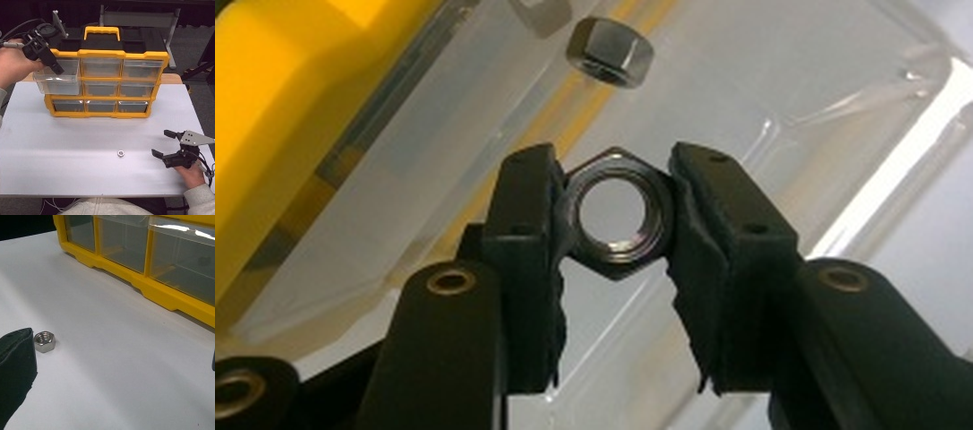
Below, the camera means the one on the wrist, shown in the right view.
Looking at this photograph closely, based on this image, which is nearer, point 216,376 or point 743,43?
point 216,376

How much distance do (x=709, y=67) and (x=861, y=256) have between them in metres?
0.165

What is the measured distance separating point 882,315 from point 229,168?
88mm

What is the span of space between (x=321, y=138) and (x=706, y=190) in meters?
0.062

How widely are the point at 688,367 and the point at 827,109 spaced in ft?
0.659

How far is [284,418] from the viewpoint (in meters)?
0.058

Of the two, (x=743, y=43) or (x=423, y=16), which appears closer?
(x=423, y=16)

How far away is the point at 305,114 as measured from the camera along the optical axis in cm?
7.9

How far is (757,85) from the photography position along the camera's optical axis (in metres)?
0.390

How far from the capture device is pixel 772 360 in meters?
0.087

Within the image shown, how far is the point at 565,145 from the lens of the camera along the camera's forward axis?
0.376m

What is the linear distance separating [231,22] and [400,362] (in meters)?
0.053

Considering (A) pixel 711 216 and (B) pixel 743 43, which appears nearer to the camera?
(A) pixel 711 216

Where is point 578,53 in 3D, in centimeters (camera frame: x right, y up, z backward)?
(-0.4, 4.4, -15.4)

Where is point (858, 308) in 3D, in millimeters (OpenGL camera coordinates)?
(33, -12, -72)

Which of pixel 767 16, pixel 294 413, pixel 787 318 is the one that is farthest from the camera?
pixel 767 16

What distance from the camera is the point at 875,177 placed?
1.283ft

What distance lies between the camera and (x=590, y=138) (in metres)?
0.392

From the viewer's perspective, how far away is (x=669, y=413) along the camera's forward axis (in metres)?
0.394

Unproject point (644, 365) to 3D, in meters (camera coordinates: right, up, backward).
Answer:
(0.034, -0.104, -0.393)

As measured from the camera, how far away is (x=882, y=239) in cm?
39.2

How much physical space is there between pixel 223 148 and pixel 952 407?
9.3 cm

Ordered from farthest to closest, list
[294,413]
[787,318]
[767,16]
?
[767,16]
[787,318]
[294,413]
